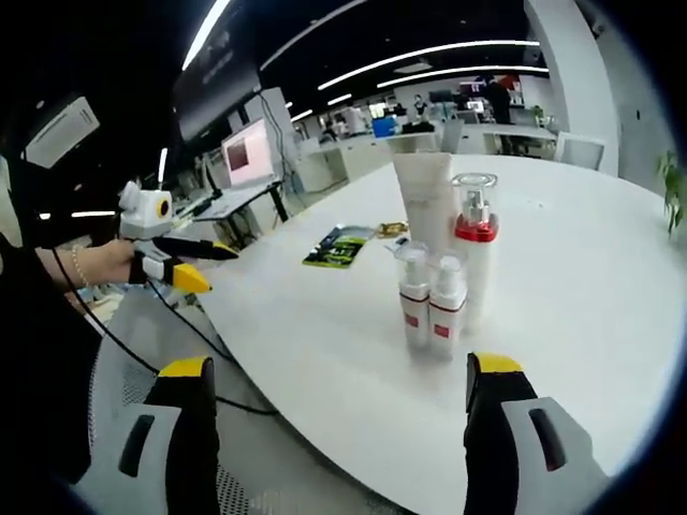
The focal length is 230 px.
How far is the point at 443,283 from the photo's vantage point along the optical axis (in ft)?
0.515

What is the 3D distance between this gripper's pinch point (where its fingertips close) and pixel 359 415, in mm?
112

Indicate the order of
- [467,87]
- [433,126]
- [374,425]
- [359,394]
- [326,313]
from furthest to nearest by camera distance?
1. [467,87]
2. [433,126]
3. [326,313]
4. [359,394]
5. [374,425]

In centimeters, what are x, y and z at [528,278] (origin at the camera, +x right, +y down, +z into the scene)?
(26.9, 2.8, 24.1)

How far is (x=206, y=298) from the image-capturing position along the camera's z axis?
0.470 metres

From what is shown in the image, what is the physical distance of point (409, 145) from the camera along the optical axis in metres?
2.552

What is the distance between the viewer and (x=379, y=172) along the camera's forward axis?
0.962 metres

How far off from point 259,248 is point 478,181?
1.902ft

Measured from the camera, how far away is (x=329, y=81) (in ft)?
13.184

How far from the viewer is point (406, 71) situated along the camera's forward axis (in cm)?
374.8

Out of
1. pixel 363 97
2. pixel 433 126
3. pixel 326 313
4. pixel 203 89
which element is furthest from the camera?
pixel 363 97

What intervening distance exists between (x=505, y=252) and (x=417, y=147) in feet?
9.002

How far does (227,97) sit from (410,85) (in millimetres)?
5345

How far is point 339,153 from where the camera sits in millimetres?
3510

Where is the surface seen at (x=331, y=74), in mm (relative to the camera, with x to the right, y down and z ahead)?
(-191, -4061, 3792)

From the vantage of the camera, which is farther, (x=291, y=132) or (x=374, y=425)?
(x=291, y=132)

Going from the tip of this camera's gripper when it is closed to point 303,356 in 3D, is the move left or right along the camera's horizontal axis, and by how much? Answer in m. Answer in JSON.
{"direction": "left", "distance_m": 0.058}

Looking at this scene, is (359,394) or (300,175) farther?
(300,175)

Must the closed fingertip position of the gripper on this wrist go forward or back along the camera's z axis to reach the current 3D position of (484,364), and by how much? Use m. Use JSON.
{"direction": "back", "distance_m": 0.050}

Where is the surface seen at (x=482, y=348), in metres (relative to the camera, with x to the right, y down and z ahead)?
(0.154, 0.097, 0.197)

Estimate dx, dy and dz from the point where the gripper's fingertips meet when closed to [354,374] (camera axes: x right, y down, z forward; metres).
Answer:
(0.005, 0.072, 0.098)

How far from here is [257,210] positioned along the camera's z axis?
2057 millimetres

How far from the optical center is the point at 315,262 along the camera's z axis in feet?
1.492

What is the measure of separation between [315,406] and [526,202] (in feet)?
1.948

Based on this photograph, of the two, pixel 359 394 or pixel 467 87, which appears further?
pixel 467 87

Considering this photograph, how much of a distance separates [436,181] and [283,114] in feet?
15.872

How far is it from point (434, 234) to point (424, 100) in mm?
5651
